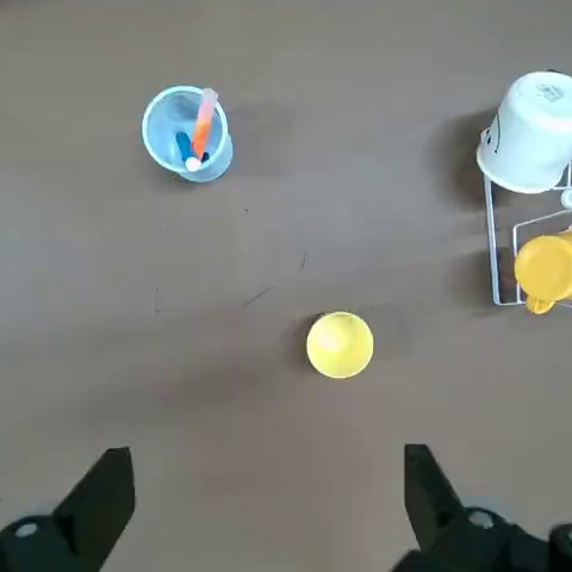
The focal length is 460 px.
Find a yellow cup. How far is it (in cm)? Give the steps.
Location: (341, 343)
Opposite edges: (306, 344), (373, 344)
Size in the image = 373 - 306 = 67 px
Actual size ≈ 7.7 cm
Distance = focal length * actual size / size in the image = 460 * 7.7 / 67 = 52.9 cm
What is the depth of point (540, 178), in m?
0.473
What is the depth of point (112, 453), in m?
0.143
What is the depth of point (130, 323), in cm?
59.9
